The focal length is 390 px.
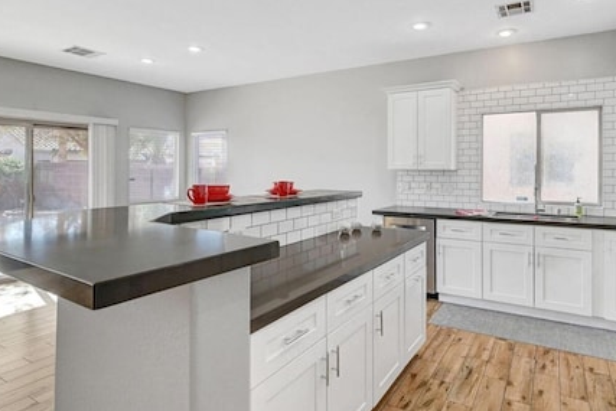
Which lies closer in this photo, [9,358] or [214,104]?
[9,358]

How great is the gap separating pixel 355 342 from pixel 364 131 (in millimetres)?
3552

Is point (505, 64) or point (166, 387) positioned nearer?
point (166, 387)

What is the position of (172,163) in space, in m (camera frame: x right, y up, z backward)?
(-2.31, 0.76, -7.06)

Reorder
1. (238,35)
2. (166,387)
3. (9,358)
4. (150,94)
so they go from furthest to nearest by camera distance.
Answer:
(150,94) > (238,35) > (9,358) > (166,387)

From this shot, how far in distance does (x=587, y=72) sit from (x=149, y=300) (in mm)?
4261

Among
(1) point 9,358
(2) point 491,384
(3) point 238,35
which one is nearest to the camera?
(2) point 491,384

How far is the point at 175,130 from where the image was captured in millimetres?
6934

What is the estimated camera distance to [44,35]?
404 cm

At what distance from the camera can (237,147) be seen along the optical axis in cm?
642

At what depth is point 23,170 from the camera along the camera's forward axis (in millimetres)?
5332

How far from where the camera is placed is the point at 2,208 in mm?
5194

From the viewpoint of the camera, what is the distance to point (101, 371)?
4.61 feet

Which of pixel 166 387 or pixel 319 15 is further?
pixel 319 15

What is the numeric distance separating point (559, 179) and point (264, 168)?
402 cm

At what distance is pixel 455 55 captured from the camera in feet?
14.0

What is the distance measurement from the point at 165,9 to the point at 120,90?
10.6 feet

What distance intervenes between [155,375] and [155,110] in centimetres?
613

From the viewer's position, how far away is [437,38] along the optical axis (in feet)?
12.4

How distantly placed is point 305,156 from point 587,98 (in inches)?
139

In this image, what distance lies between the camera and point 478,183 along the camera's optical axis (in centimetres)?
423

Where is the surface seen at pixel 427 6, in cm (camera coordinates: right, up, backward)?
(99, 164, -300)

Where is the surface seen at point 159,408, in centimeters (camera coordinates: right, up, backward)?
(-40, -55, -119)
